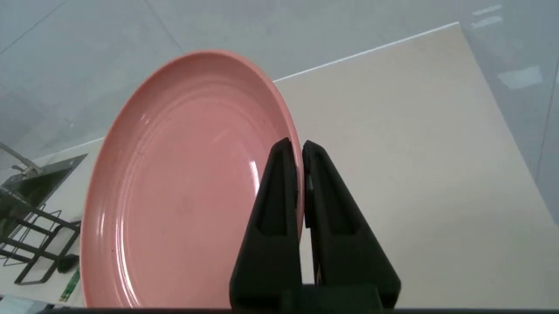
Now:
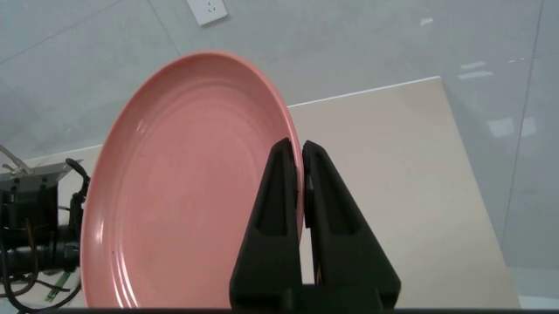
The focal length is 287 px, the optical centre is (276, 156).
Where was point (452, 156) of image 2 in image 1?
[480, 111]
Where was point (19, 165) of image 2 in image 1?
[29, 165]
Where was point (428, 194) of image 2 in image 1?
[454, 156]
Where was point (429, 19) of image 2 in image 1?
out of view
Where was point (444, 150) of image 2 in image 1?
[469, 105]
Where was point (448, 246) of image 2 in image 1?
[483, 214]
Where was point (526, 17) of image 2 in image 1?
out of view
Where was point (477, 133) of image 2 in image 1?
[502, 85]
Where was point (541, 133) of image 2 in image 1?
out of view
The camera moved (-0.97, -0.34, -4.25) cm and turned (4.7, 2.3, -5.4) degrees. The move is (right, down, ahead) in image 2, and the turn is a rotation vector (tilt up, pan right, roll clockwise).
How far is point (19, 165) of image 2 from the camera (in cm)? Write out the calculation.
In image 1: (29, 165)
Lens distortion: small
With the camera's turn undone = (29, 165) rotated by (-4.7, -2.3, 5.4) degrees = (7, 165)
Parallax in x = 7 − 19 = -12 px
Pixels from centre = 7 − 276 = -269 px
Depth = (focal length × move right − pixels from centre × move ahead) / parallax = (287 × (-0.97) − (-269) × (-4.25)) / (-12) = (-278.39 − 1143.25) / (-12) = -1421.64 / (-12) = 118.5 cm
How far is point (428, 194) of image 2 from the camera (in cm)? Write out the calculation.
In image 1: (454, 156)
Lens distortion: small
With the camera's turn undone = (454, 156) rotated by (-4.7, -2.3, 5.4) degrees = (438, 195)
Parallax in x = 438 − 428 = 10 px
Pixels from centre = 438 − 276 = 162 px
Depth = (focal length × move right − pixels from centre × move ahead) / parallax = (287 × (-0.97) − 162 × (-4.25)) / 10 = (-278.39 − (-688.5)) / 10 = 410.11 / 10 = 41.0 cm
